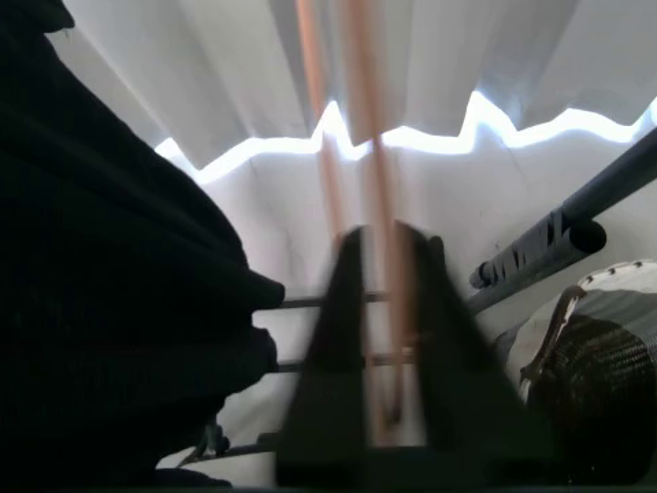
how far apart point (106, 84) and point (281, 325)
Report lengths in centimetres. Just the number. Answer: 62.1
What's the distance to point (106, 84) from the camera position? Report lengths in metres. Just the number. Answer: 0.854
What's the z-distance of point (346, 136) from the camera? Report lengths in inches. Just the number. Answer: 43.0
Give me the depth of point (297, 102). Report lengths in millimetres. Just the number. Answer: 992
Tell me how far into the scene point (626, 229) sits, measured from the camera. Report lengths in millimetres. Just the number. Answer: 1048
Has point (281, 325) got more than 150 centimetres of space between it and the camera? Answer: no
